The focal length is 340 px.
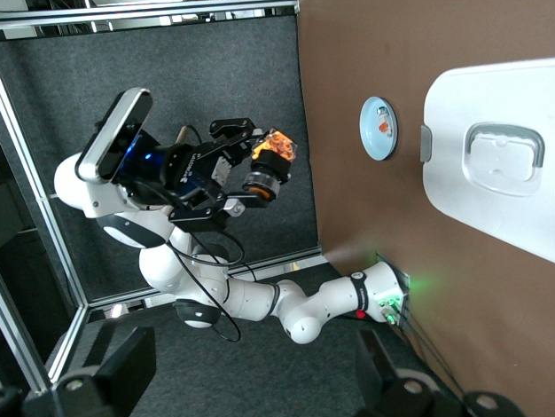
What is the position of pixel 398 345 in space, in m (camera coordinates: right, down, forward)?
(0.409, 0.463, 1.142)

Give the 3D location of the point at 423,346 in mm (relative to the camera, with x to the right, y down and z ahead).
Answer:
(444, 420, 1028)

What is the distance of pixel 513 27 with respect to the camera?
0.56 m

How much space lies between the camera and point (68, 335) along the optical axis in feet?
4.32

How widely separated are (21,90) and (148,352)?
164.9 cm

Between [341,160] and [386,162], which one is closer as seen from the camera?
[386,162]

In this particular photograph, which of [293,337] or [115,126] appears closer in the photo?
[115,126]

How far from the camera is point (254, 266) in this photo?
174.1 centimetres

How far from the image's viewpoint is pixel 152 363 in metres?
0.14

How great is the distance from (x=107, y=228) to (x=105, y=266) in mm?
1325

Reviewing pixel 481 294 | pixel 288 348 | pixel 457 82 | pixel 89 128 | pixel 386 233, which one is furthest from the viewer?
pixel 89 128

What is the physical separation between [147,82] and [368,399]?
1577 mm

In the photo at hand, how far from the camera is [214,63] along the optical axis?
1.50 metres

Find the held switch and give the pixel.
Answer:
(272, 155)

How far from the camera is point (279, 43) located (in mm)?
1522

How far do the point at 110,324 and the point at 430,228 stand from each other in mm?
1391

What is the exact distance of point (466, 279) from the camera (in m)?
0.79

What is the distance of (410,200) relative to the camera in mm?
944
